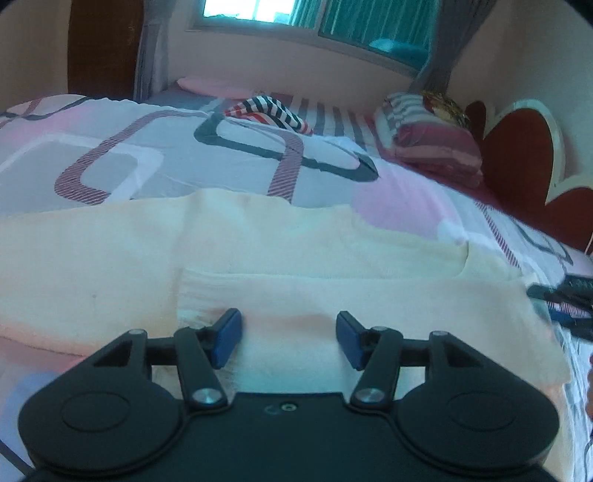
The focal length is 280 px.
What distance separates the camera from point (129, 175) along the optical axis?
23.8 centimetres

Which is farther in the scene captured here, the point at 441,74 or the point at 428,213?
the point at 441,74

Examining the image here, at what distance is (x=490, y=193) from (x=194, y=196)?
1486 millimetres

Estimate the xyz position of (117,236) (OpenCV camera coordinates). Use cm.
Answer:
(-13.4, -1.2, 18.2)

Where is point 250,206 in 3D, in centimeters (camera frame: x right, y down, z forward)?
(-3.5, -3.9, 23.3)

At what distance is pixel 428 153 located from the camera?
109.3 cm

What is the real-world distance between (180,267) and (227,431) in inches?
5.74

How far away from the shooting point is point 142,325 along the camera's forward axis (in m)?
0.141

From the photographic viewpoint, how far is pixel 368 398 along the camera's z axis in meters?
0.059

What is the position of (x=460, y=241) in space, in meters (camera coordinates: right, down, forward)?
(0.200, -0.012, 0.281)

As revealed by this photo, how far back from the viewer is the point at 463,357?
0.078 metres

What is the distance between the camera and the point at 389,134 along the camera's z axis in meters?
1.231

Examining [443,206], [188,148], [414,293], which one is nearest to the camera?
[414,293]

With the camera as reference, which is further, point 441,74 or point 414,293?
point 441,74

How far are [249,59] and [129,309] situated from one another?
1863 mm

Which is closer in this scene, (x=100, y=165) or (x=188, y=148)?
(x=100, y=165)

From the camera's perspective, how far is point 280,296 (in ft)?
0.571

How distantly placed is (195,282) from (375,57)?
1886 mm

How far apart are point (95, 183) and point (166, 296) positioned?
0.162 meters

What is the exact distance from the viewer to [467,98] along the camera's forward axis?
1397 mm

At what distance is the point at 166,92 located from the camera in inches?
50.85

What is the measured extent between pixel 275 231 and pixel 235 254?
0.040 meters

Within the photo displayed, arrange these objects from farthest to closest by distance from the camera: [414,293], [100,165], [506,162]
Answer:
[506,162], [100,165], [414,293]
